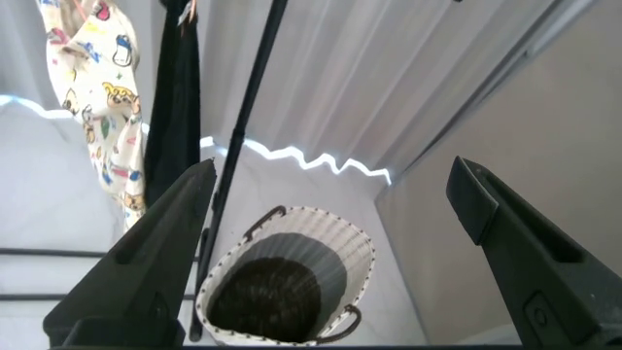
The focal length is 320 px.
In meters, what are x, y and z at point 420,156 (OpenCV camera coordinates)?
(0.550, -0.105, 1.541)

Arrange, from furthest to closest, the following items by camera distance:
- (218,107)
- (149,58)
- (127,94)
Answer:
1. (218,107)
2. (149,58)
3. (127,94)

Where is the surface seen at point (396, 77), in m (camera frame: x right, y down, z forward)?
(0.358, -0.411, 1.279)

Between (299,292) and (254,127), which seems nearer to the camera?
(299,292)

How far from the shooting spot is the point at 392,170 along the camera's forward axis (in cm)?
173.7

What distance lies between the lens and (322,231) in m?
1.00

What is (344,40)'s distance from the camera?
45.10 inches

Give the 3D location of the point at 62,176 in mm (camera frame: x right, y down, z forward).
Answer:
(-933, -3, 1164)

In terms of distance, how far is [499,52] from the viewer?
4.053 feet

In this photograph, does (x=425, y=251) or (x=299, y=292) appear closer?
(x=299, y=292)

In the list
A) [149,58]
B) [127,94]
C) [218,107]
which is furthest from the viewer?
[218,107]

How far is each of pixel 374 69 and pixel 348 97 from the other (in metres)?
0.16

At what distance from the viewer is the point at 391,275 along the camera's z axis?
144.1 centimetres

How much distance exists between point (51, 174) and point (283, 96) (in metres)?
0.94

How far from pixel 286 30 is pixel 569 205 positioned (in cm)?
109.6

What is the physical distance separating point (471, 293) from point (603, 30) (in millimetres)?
978

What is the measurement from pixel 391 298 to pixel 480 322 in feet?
1.17

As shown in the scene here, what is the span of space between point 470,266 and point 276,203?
84.6 cm

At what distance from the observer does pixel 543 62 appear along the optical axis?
1104mm

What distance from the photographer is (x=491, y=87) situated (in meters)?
1.31

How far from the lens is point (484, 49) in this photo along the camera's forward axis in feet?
4.01

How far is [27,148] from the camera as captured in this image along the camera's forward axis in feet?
3.85

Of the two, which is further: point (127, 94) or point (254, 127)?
point (254, 127)
